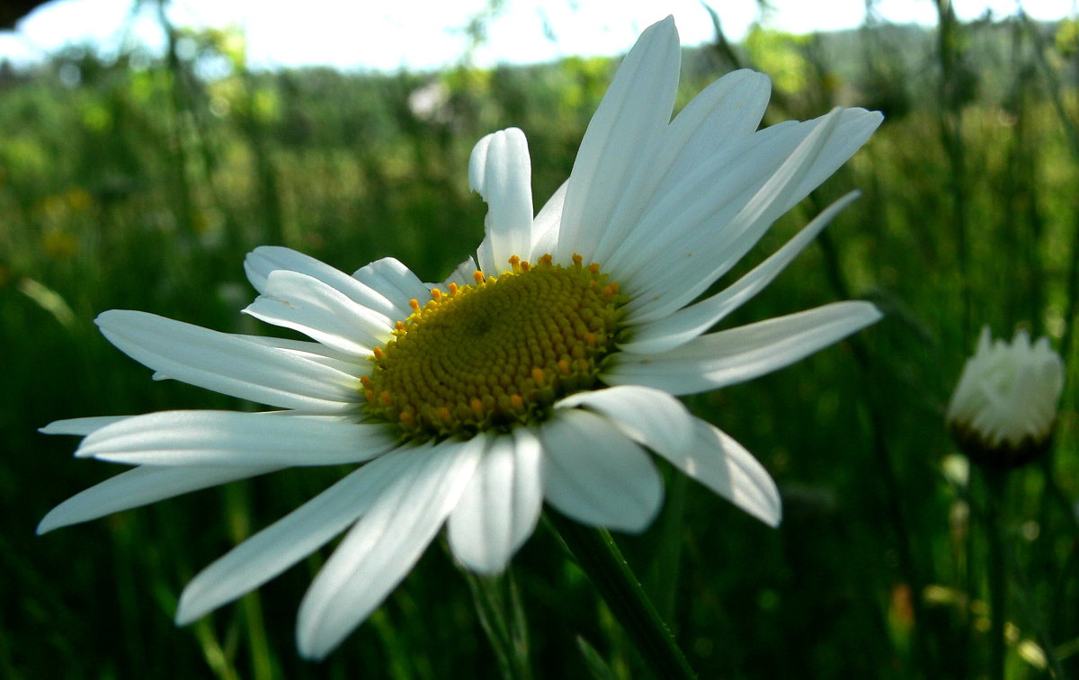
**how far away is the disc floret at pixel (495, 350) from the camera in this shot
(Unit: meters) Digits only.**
0.076

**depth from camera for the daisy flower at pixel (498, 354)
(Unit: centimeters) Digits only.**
7.6

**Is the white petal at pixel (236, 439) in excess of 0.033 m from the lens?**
Yep.

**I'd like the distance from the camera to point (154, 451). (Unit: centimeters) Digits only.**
6.4

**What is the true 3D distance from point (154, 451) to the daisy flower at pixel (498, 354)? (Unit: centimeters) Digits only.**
2.1

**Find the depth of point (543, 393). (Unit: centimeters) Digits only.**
7.2

